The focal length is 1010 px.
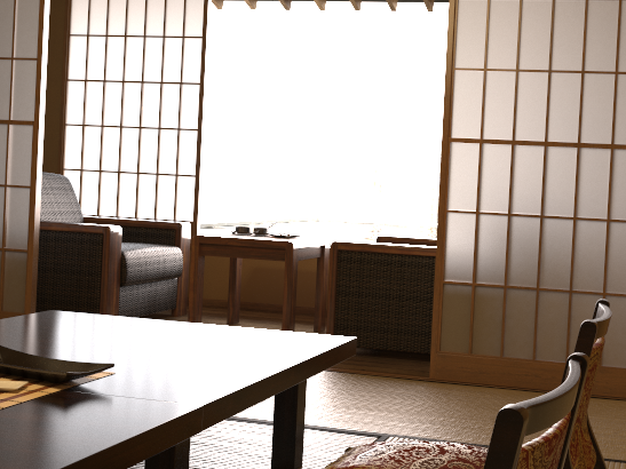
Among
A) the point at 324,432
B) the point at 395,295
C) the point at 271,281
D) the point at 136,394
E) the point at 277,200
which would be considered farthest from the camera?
the point at 277,200

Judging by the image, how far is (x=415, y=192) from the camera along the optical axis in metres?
12.2

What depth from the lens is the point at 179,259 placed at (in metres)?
5.72

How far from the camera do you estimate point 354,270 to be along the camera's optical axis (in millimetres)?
4657

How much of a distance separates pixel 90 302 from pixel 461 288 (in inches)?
103

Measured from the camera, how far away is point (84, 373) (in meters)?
2.12

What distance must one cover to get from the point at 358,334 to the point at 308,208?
8.01 metres

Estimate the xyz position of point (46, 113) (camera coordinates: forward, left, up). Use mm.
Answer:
(6736, 1705, 781)

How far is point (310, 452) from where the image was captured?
3029 millimetres

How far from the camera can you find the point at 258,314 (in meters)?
6.06

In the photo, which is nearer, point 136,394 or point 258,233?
point 136,394

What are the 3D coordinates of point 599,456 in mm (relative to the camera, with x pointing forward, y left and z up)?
(2440, -698, -545)

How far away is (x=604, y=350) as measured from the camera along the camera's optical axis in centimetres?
658

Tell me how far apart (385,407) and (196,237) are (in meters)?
1.82

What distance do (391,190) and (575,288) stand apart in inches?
210

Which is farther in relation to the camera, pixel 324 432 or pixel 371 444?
pixel 324 432

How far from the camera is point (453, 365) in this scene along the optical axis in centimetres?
417

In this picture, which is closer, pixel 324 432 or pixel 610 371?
pixel 324 432

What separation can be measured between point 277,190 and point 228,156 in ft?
2.60

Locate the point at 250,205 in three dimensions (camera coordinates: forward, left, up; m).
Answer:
(12.89, 0.78, 0.37)

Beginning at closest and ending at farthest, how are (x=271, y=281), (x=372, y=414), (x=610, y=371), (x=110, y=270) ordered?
(x=372, y=414)
(x=610, y=371)
(x=110, y=270)
(x=271, y=281)

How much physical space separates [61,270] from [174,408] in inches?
132

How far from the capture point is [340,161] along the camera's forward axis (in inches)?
491
